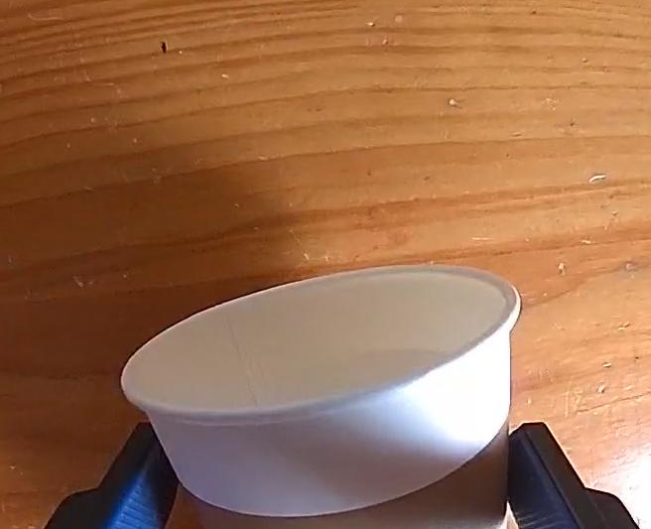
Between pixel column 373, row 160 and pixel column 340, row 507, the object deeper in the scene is pixel column 373, row 160.
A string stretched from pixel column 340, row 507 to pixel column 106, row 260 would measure nine centimetres.
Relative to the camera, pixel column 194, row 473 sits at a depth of nine centimetres.
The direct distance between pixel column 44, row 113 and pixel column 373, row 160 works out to nine centimetres.
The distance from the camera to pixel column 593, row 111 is sixteen centimetres.
